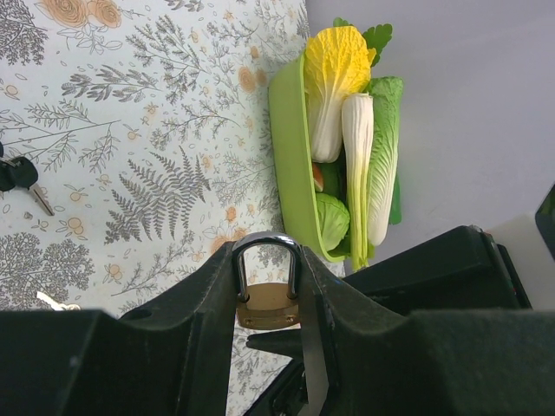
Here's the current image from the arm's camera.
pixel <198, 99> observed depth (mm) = 436
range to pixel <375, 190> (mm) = 573
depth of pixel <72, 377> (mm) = 30
